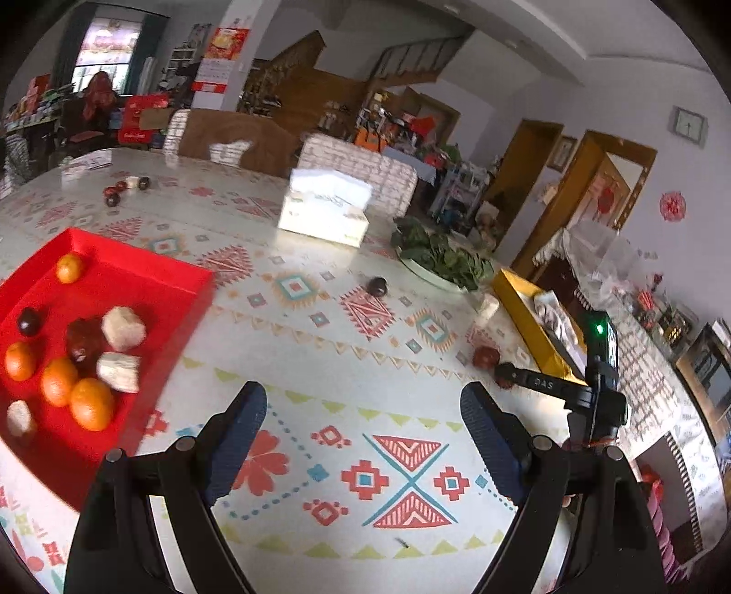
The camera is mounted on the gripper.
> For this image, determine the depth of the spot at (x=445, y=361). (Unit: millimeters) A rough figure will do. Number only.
314
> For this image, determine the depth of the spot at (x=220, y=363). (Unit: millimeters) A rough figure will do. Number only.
203
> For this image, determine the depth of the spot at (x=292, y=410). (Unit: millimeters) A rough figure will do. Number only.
199
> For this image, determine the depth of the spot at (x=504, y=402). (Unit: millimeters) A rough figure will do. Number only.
294
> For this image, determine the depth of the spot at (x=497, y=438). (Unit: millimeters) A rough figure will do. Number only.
76
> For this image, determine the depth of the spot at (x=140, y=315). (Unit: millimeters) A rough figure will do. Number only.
193
